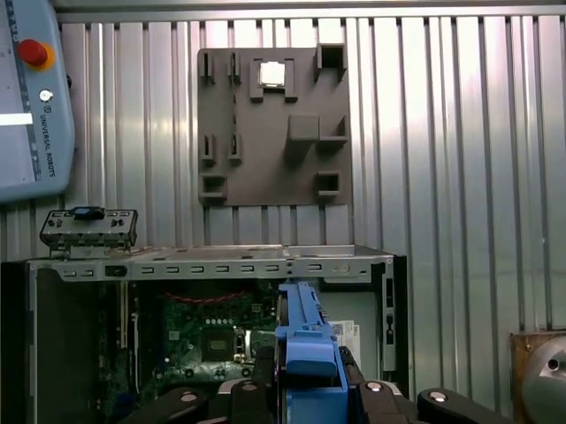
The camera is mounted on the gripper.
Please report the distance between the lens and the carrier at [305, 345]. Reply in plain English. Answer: The carrier at [305, 345] lies at roughly 0.125m from the camera.
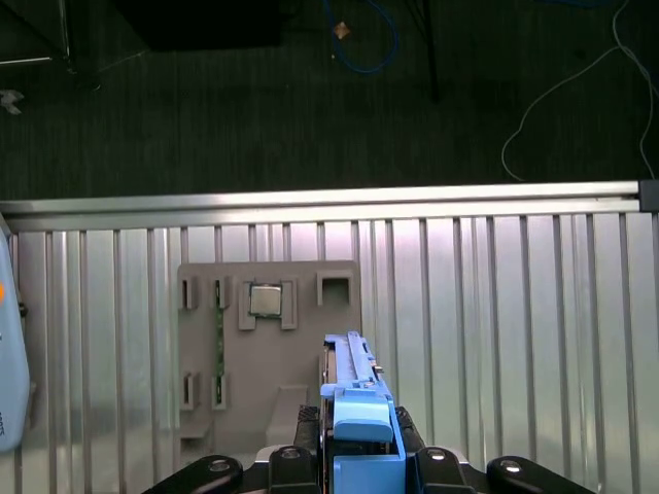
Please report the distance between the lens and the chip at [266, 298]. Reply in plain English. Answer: The chip at [266, 298] lies at roughly 0.451m from the camera.
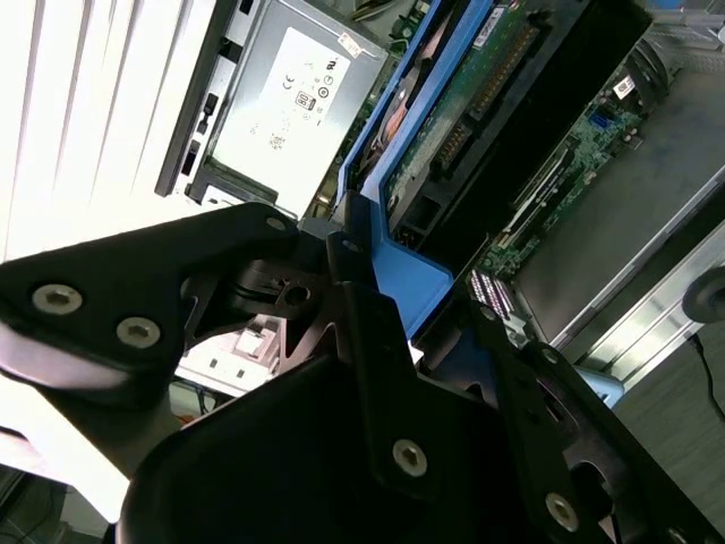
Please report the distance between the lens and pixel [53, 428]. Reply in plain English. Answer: Pixel [53, 428] lies at roughly 0.066m from the camera.
